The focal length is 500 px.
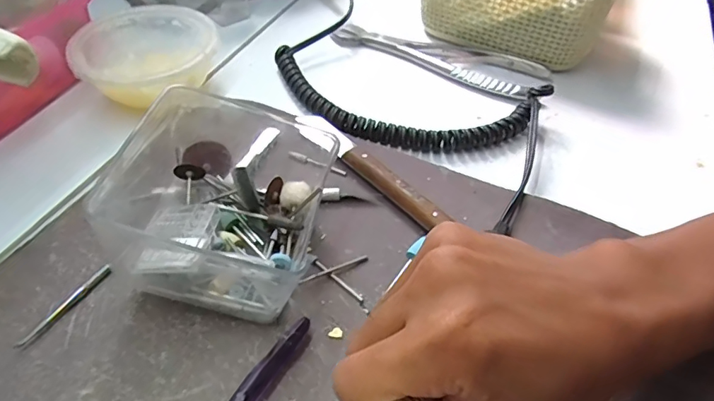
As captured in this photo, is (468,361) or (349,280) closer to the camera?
(468,361)

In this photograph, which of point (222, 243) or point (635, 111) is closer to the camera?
point (222, 243)

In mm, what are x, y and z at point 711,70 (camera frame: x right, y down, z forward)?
(307, -112, 428)

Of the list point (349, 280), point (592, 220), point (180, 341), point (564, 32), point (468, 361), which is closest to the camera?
point (468, 361)

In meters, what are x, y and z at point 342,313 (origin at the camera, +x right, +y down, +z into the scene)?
(-0.008, 0.059, 0.261)

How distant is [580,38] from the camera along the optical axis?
1.312 ft

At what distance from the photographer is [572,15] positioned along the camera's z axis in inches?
15.11

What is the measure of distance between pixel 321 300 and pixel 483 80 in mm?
240

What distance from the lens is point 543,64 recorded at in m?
0.424

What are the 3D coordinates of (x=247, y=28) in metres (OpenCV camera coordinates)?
(-0.104, -0.162, 0.467)

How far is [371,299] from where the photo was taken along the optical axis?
0.880 ft

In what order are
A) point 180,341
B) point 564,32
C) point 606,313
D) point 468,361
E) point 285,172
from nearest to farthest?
point 468,361 → point 606,313 → point 180,341 → point 285,172 → point 564,32

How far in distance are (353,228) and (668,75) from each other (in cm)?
33.0

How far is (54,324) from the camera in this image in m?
0.249

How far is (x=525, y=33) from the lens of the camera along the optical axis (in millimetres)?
410

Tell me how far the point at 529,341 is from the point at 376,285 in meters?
0.122

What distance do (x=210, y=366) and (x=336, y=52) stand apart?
1.017 feet

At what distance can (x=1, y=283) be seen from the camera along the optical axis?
26.5cm

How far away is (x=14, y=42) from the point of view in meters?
0.252

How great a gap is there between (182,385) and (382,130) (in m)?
0.208

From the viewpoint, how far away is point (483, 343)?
15.3cm

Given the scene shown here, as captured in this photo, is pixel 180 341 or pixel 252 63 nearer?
pixel 180 341

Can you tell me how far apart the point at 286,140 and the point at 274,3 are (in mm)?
201
